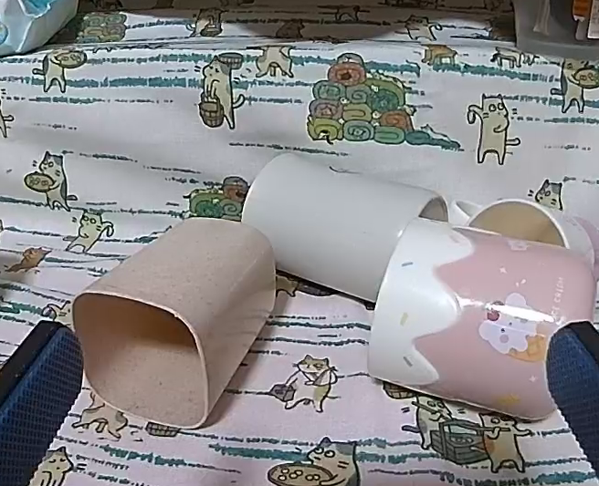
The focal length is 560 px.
Would you say the spot at column 467, row 189 or the white cup at column 340, row 228 is farther from the camera?
(1) the white cup at column 340, row 228
(2) the spot at column 467, row 189

(2) the spot at column 467, row 189

Is the camera more than 30 centimeters away from the spot at column 466, row 32?
(1) No
(2) Yes

(2) Yes

What's the camera depth reading for the pink-and-white cup at column 486, row 324?
(1) 22.2 centimeters
(2) 36.2 centimeters

(1) 22.2 centimeters

How far back from the lens is the spot at column 133, row 137?
(1) 40.5 centimeters
(2) 60.6 centimeters
(3) 90.6 centimeters

(1) 40.5 centimeters

